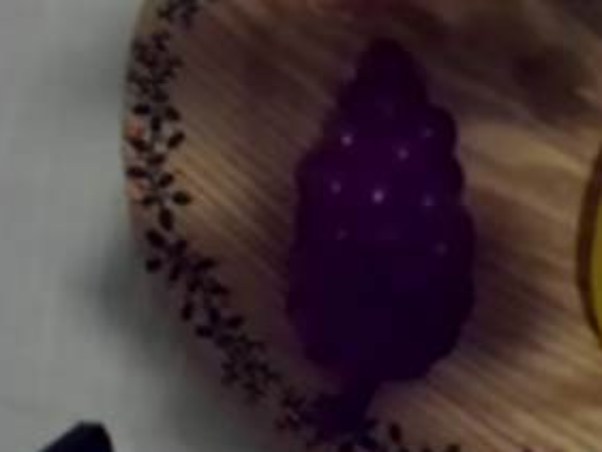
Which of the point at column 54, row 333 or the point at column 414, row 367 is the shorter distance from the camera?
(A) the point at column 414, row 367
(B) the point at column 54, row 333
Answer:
(A) the point at column 414, row 367
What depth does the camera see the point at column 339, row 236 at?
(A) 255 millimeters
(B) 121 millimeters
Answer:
(A) 255 millimeters
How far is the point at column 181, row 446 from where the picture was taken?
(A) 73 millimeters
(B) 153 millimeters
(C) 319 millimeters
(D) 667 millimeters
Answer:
(C) 319 millimeters
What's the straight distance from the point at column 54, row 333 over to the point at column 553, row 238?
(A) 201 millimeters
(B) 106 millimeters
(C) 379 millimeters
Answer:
(A) 201 millimeters
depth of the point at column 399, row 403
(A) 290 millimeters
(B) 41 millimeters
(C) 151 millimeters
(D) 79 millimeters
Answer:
(A) 290 millimeters
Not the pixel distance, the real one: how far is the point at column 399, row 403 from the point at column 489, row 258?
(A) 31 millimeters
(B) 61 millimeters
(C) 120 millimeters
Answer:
(B) 61 millimeters
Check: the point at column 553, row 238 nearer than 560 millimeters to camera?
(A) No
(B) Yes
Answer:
(B) Yes
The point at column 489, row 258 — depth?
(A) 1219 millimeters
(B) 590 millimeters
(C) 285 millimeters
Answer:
(C) 285 millimeters
